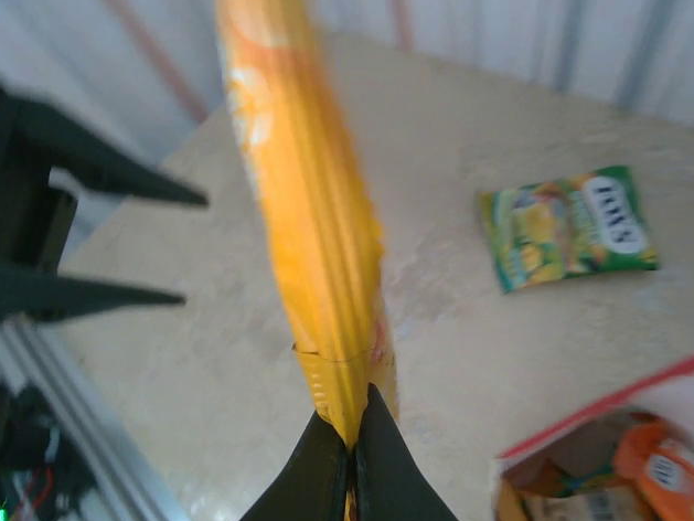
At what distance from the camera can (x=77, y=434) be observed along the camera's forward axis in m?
0.55

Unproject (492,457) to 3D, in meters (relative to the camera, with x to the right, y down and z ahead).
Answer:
(0.138, 0.187, 0.411)

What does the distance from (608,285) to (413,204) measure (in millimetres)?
244

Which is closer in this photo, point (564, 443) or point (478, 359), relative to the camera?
point (564, 443)

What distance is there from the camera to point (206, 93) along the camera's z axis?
837 mm

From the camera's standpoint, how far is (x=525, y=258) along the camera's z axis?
472 mm

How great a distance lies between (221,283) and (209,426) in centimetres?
19.0

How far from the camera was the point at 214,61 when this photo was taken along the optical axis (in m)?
0.82

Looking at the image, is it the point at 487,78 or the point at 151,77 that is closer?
the point at 487,78

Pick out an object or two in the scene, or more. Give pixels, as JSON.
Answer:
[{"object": "orange-yellow packet", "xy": [300, 218]}]

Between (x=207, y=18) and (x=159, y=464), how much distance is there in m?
0.72

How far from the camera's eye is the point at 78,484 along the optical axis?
1.680ft

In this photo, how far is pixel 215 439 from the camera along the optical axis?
49.7 cm

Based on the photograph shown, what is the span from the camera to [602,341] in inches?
16.97

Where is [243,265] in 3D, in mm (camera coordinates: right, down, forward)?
(-145, 7, 606)

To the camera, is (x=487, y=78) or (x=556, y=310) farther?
(x=487, y=78)

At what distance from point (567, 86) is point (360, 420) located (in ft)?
2.11

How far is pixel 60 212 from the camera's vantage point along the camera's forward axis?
8.12 inches
